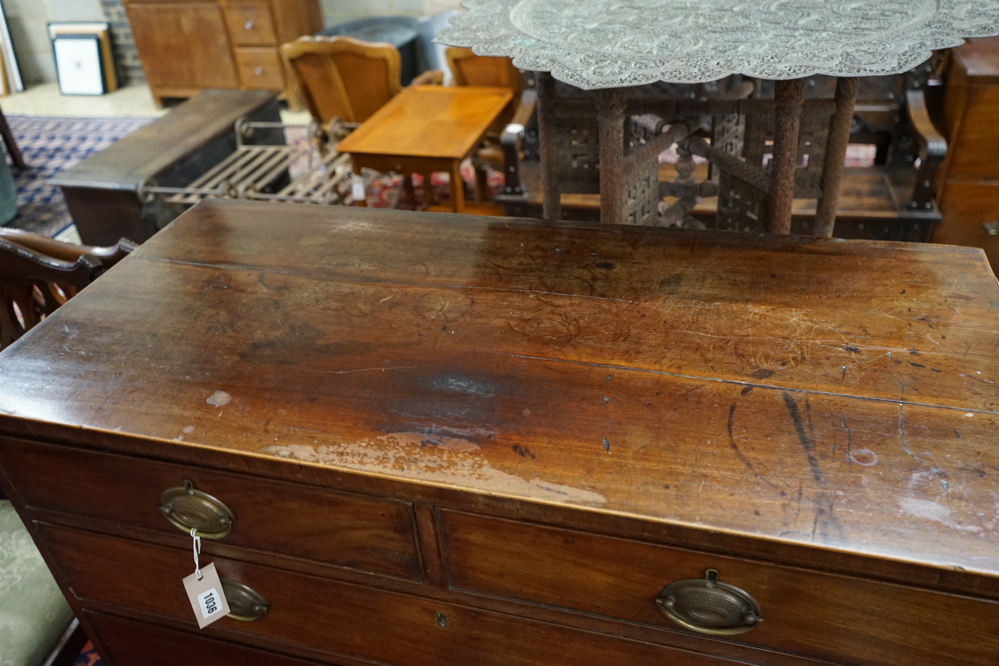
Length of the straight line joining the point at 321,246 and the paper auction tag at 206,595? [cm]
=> 39.5 centimeters
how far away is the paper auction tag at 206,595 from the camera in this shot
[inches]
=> 45.8 inches
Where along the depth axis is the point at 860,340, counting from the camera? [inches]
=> 43.9 inches
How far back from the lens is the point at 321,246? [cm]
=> 127.1 centimeters
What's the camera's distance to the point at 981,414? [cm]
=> 105.5 centimeters
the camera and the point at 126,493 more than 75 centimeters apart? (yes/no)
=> Yes
